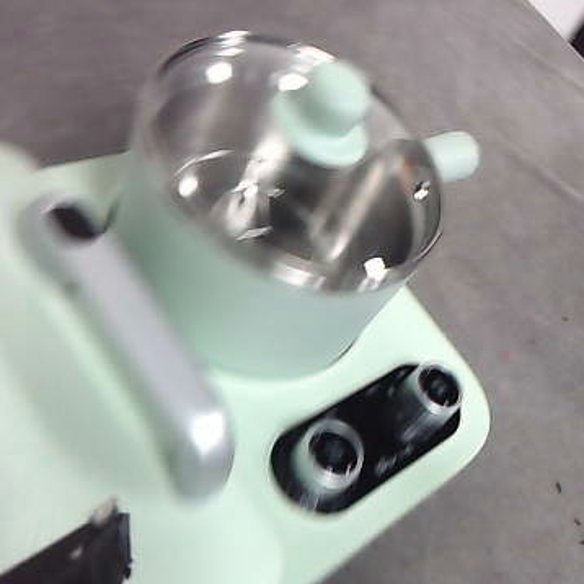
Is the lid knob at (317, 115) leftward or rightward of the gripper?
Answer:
Left.
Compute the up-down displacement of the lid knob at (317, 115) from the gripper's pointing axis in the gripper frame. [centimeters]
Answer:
Up 5.4 cm.
